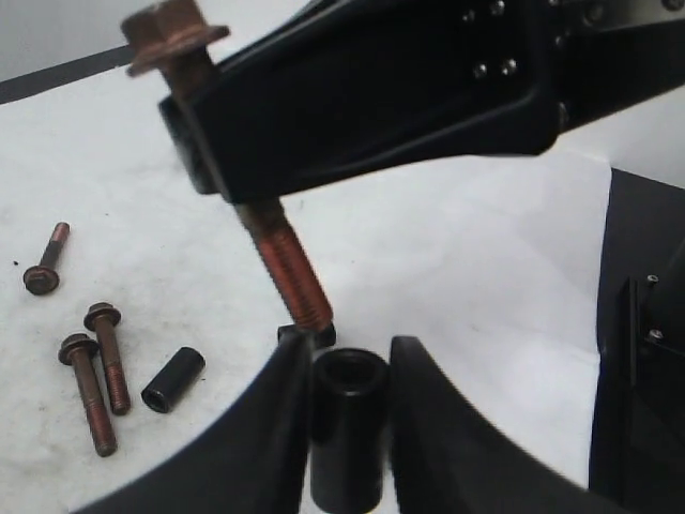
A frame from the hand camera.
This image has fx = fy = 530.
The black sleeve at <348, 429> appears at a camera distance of 105 mm.
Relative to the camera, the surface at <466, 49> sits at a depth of 104 mm.
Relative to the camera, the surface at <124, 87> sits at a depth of 618 mm.
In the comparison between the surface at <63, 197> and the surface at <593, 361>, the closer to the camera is the surface at <593, 361>.
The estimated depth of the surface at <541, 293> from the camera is 406 mm.
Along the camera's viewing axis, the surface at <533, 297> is 402 mm out.
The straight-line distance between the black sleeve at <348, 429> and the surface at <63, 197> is 395 mm.
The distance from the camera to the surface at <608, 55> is 106 mm.
